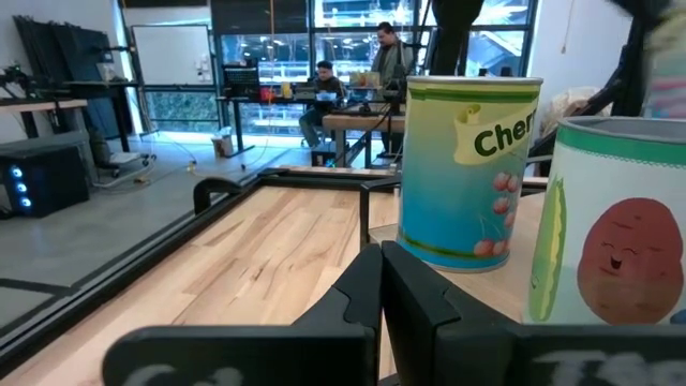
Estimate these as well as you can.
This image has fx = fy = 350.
How far into the scene is the spot at column 438, row 216, counting from the camera? -> Its depth is about 18cm.
Find the depth of the spot at column 239, row 82. -> I'd estimate 456cm.
What distance separates the spot at column 428, row 252 from the camera? -> Maybe 19cm.
In this picture, how far from the camera is the spot at column 253, row 61? -> The depth is 451cm.
I'd like the distance from the camera to the spot at column 291, row 206. -> It's roughly 69cm from the lens.
